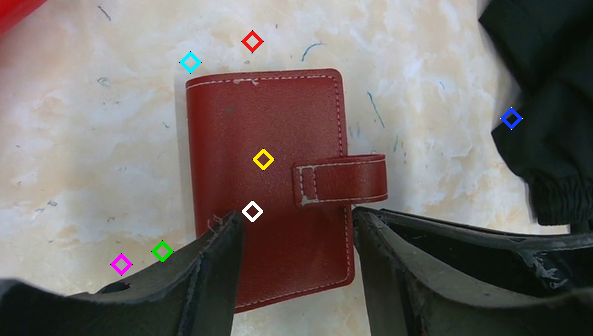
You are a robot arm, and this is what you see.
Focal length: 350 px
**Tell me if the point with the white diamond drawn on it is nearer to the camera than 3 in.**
No.

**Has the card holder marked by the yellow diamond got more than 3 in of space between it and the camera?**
Yes.

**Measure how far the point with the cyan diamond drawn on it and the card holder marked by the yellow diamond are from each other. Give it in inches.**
2.5 in.

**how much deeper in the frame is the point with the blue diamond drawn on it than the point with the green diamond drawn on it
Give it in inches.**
4.4 in.

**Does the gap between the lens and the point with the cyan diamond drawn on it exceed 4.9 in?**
Yes.

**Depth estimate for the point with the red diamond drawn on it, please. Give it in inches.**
7.4 in.

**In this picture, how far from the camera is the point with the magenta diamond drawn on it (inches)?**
5.9 in.

